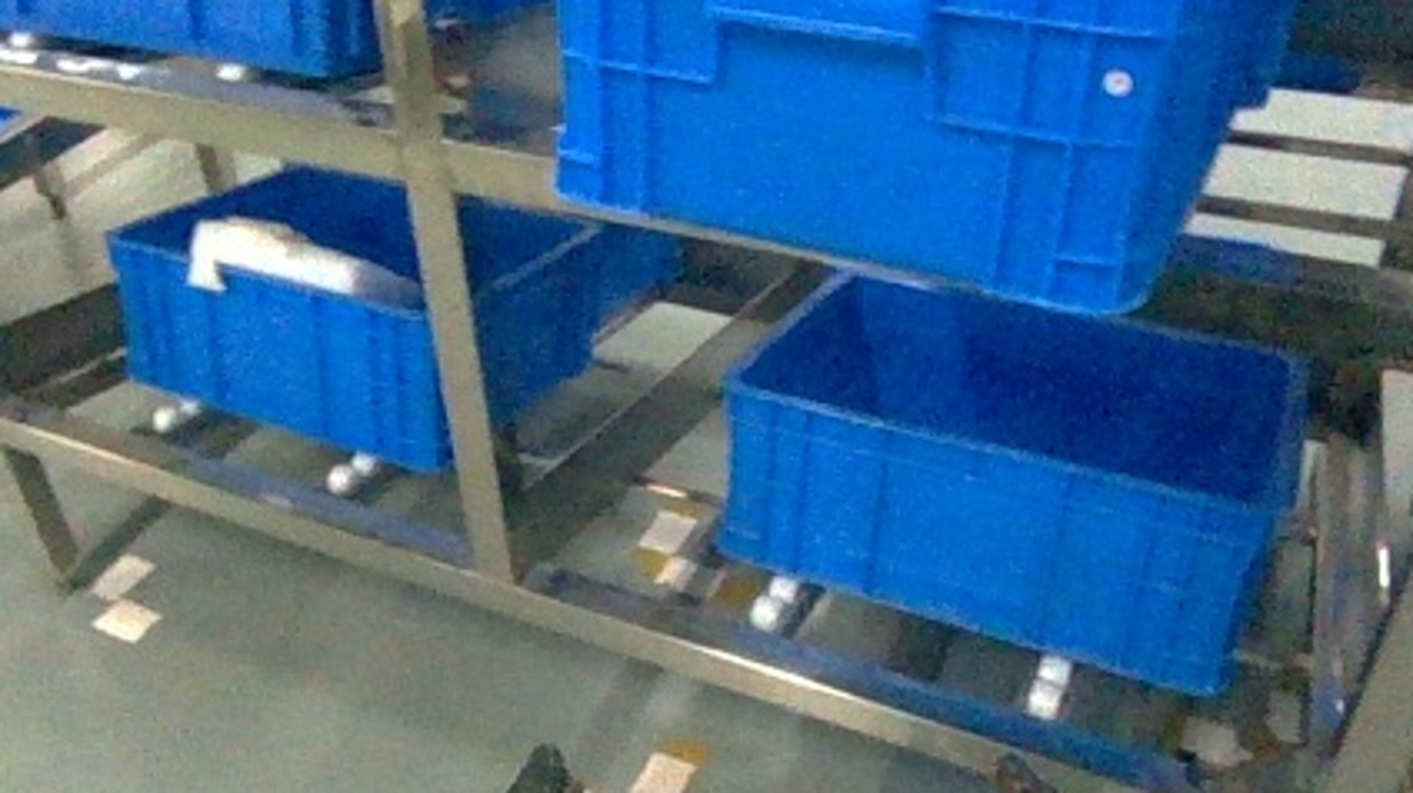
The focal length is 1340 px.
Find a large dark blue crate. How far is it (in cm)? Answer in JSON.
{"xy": [1068, 484], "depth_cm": 96.2}
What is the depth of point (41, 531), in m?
1.49
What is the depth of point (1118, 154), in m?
0.59
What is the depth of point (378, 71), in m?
1.03
